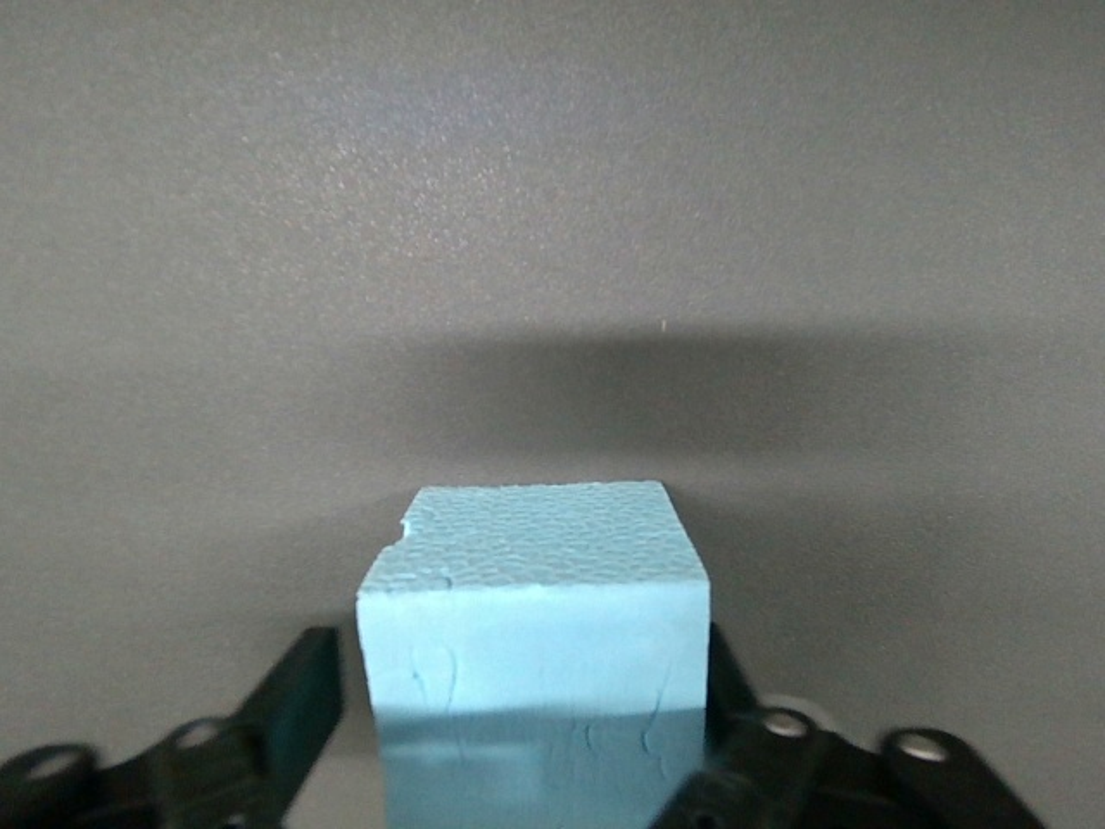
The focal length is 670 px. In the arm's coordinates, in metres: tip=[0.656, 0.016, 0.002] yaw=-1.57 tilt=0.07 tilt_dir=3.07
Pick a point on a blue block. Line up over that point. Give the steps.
Blue block: at (536, 665)
Where the gripper would land: (515, 675)
Offset right in the picture ~ 0.008 m
Offset up in the picture ~ 0.033 m
Picture right, in the arm's axes = (cos(yaw), sin(yaw)) = (cos(-1.57), sin(-1.57)) = (0.001, -1.000)
Picture up, in the arm's axes = (-sin(yaw), cos(yaw)) = (1.000, 0.001)
Move = offset right * picture right + offset up * picture up = 0.008 * (0.001, -1.000) + 0.033 * (1.000, 0.001) = (0.033, -0.008) m
New position = tip + move = (0.656, 0.016) + (0.033, -0.008) = (0.689, 0.008) m
Distance to move = sqrt(0.033**2 + (-0.008)**2) = 0.034 m
Lined up before moving (within 0.02 m)? 0.034 >= 0.02, so no
